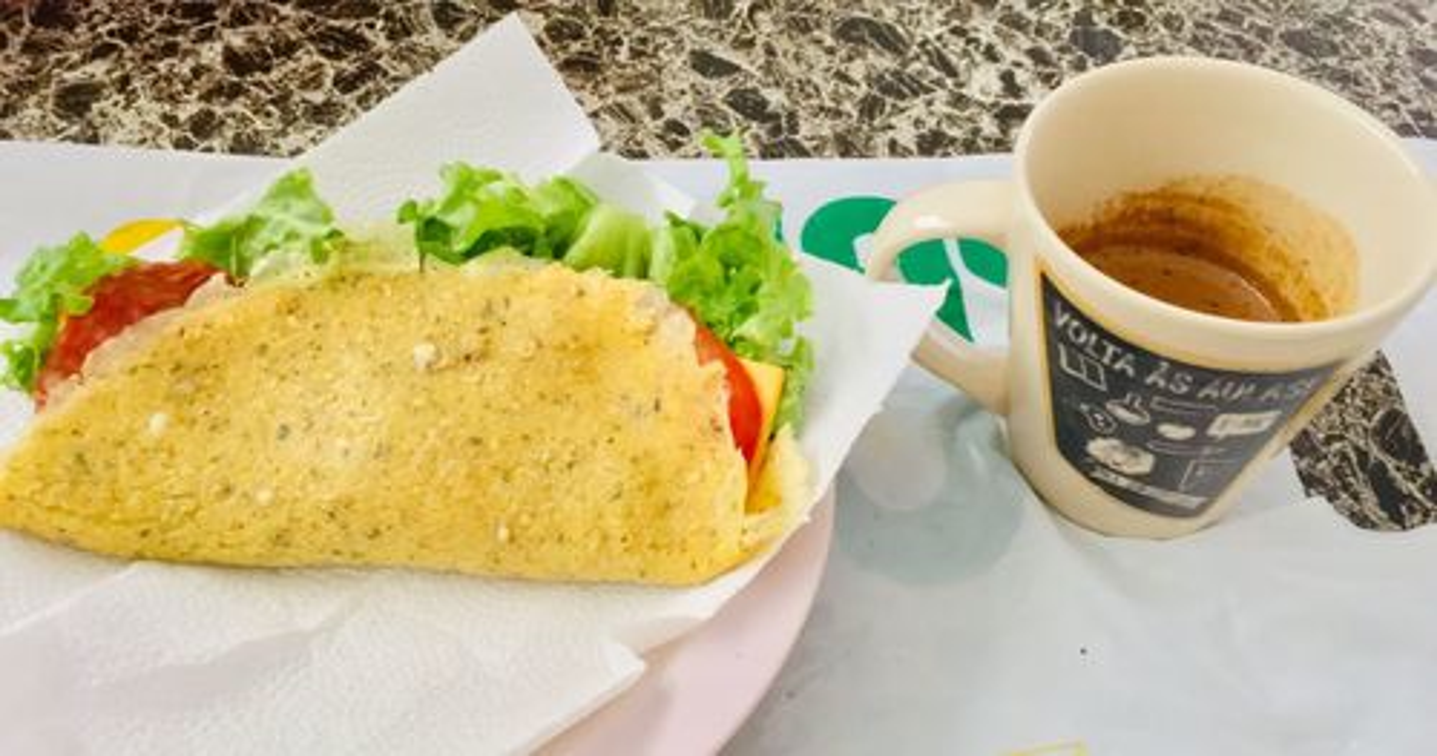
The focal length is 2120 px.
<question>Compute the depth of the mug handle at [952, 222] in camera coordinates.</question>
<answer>From the lens, the mug handle at [952, 222] is about 47.0 centimeters away.</answer>
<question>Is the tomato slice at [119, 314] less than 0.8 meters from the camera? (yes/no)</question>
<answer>Yes</answer>
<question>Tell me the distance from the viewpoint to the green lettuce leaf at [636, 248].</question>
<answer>In camera coordinates, the green lettuce leaf at [636, 248] has a depth of 49.4 centimeters.</answer>
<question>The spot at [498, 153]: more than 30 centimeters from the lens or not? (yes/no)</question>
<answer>Yes</answer>
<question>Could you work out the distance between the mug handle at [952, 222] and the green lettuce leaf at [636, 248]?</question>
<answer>As the crow flies, the mug handle at [952, 222] to the green lettuce leaf at [636, 248] is 7.5 centimeters.</answer>
